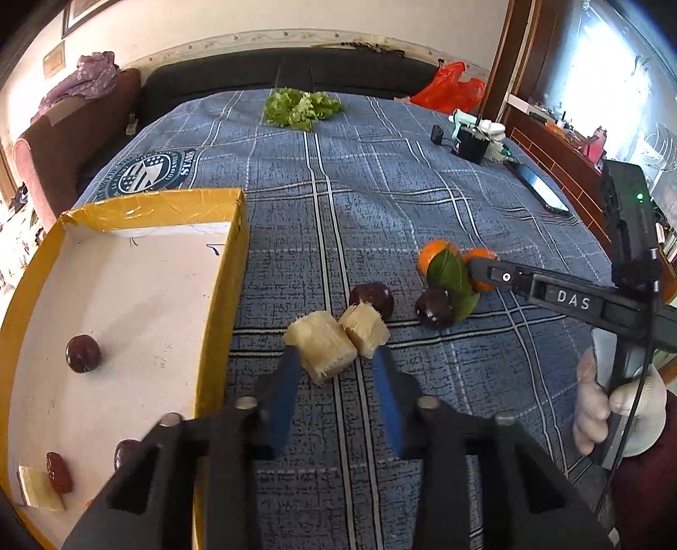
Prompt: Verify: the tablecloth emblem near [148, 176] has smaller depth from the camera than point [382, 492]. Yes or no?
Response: no

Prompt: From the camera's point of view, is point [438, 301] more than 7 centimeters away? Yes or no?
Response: yes

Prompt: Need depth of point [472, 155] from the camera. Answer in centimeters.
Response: 34.5 centimeters

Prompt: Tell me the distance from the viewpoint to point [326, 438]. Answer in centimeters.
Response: 12.4 centimeters

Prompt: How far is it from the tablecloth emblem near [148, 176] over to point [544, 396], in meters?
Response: 0.480 meters

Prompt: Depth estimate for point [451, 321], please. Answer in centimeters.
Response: 16.2 centimeters

